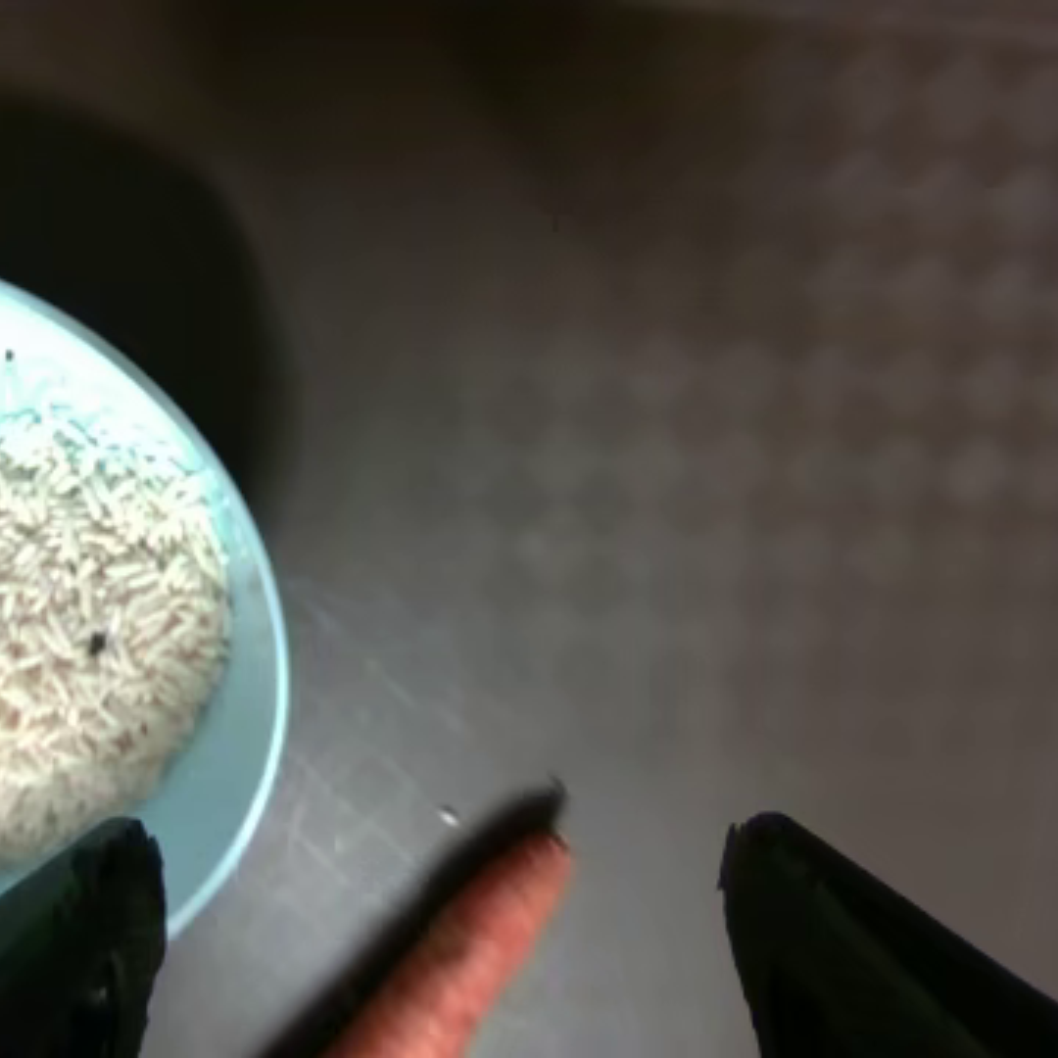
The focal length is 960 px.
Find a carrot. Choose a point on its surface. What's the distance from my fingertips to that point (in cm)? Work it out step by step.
Where the fingertips would meet: pixel (426, 868), depth: about 9.5 cm
Carrot: pixel (477, 921), depth: about 19.4 cm
Forward = object depth - fingertip depth = 19.4 - 9.5 = 9.9 cm
Right of the fingertips: about 0.9 cm
Down from the fingertips: about 4.6 cm
Distance = sqrt(forward^2 + right^2 + down^2) = sqrt(9.9^2 + 0.9^2 + 4.6^2) = 11.0 cm
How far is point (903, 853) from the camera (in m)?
0.22
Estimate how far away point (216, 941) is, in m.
0.20
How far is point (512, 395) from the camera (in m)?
0.18
